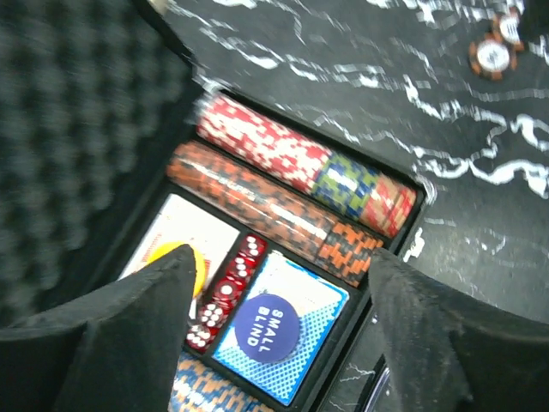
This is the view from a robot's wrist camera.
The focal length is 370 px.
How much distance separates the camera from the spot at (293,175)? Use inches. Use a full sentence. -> The spot at (293,175) has a depth from the camera of 11.0 in.
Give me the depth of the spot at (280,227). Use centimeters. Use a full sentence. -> The spot at (280,227) appears at a camera distance of 26.9 cm.
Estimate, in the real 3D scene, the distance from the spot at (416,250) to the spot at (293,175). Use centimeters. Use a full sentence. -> In the real scene, the spot at (416,250) and the spot at (293,175) are separated by 11.3 cm, point to point.
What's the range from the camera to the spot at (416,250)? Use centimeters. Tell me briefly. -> The depth of the spot at (416,250) is 28.8 cm.
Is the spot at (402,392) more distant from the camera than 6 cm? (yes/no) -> Yes.
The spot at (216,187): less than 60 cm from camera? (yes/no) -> Yes.
